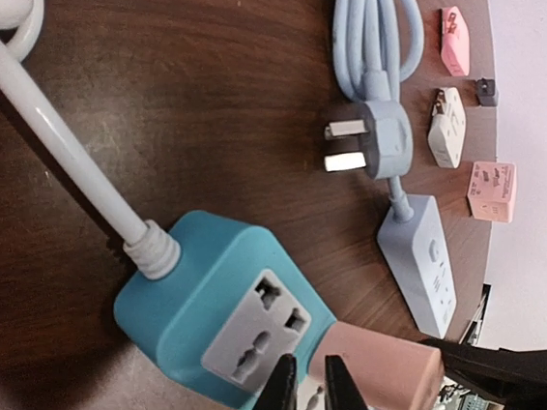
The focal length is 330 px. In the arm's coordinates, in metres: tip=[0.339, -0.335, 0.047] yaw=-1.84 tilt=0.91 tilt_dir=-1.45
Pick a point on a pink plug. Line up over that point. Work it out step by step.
Pink plug: pixel (388, 374)
Where the gripper would land: (285, 356)
Offset right in the picture ≈ 0.015 m
Offset up in the picture ≈ -0.003 m
Picture right, in the arm's axes = (cos(yaw), sin(yaw)) = (cos(-1.84), sin(-1.84)) = (-0.266, -0.964)
Picture up, in the arm's axes = (-sin(yaw), cos(yaw)) = (0.964, -0.266)
Move = offset right · picture right + offset up · picture up = 0.015 · (-0.266, -0.964) + (-0.003) · (0.964, -0.266) = (-0.007, -0.014) m
New position = tip + move = (0.339, -0.335) + (-0.007, -0.014) = (0.332, -0.349) m
Length of the move = √((-0.007)² + (-0.014)²) = 0.016 m
Lined up before the move (within 0.02 m)? 0.016 < 0.02, so yes
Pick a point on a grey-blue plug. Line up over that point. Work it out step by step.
Grey-blue plug: pixel (377, 142)
Where the gripper would land: (285, 356)
Offset right in the picture ≈ 0.054 m
Offset up in the picture ≈ 0.072 m
Picture right, in the arm's axes = (cos(yaw), sin(yaw)) = (cos(-1.84), sin(-1.84)) = (-0.266, -0.964)
Picture up, in the arm's axes = (-sin(yaw), cos(yaw)) = (0.964, -0.266)
Move = offset right · picture right + offset up · picture up = 0.054 · (-0.266, -0.964) + 0.072 · (0.964, -0.266) = (0.055, -0.071) m
New position = tip + move = (0.339, -0.335) + (0.055, -0.071) = (0.394, -0.406) m
Length of the move = √(0.055² + (-0.071)²) = 0.090 m
Lined up before the move (within 0.02 m)? 0.090 ≥ 0.02, so no
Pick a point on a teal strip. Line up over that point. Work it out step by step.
Teal strip: pixel (208, 287)
Where the gripper would land: (285, 356)
Offset right in the picture ≈ -0.027 m
Offset up in the picture ≈ 0.033 m
Picture right, in the arm's axes = (cos(yaw), sin(yaw)) = (cos(-1.84), sin(-1.84)) = (-0.266, -0.964)
Picture up, in the arm's axes = (-sin(yaw), cos(yaw)) = (0.964, -0.266)
Move = offset right · picture right + offset up · picture up = -0.027 · (-0.266, -0.964) + 0.033 · (0.964, -0.266) = (0.039, 0.017) m
New position = tip + move = (0.339, -0.335) + (0.039, 0.017) = (0.378, -0.318) m
Length of the move = √(0.039² + 0.017²) = 0.043 m
Lined up before the move (within 0.02 m)? 0.043 ≥ 0.02, so no
